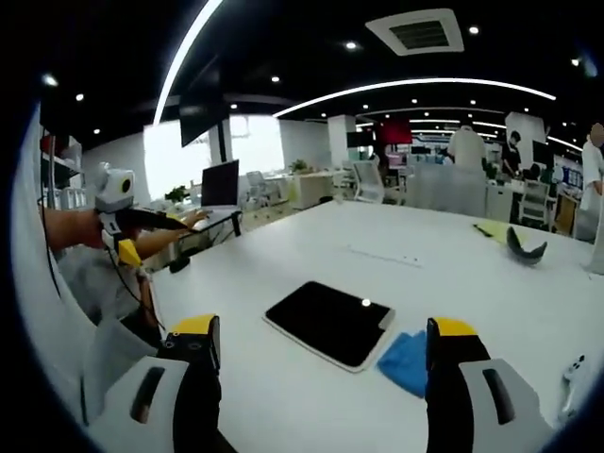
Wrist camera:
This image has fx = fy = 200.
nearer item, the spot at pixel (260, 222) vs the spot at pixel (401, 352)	The spot at pixel (401, 352).
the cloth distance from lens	0.22 m.
